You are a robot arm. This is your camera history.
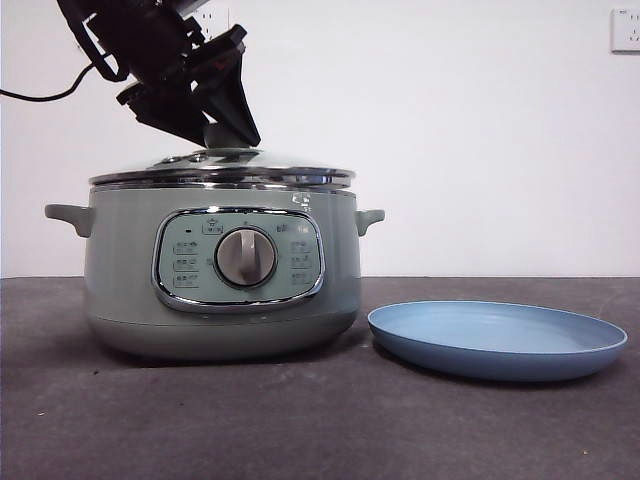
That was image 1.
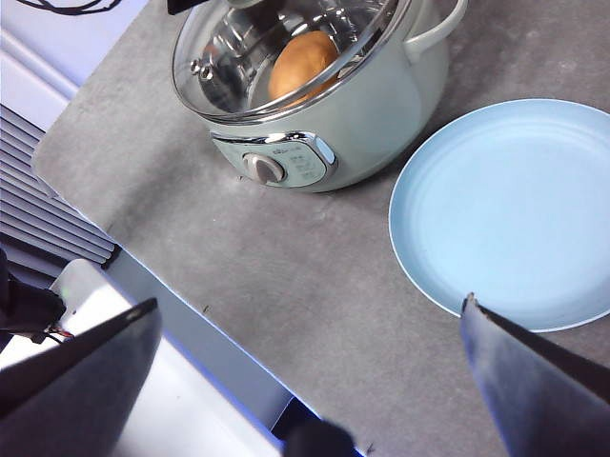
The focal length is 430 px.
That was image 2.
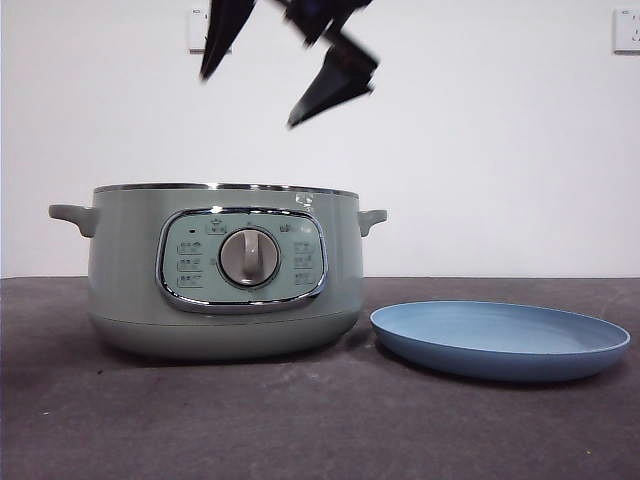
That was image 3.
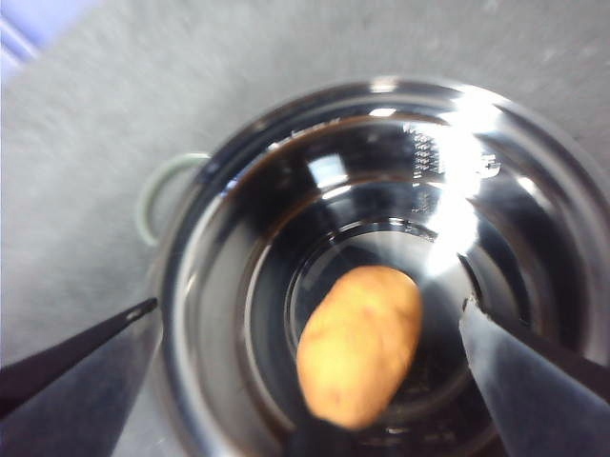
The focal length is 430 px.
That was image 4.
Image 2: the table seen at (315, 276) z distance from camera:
41.7 centimetres
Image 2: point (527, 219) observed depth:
34.9 centimetres
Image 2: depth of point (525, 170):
36.5 centimetres
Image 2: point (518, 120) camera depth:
37.7 centimetres
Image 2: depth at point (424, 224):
38.4 centimetres
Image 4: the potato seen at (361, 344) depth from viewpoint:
22.2 centimetres
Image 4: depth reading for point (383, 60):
41.8 centimetres
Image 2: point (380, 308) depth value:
37.6 centimetres
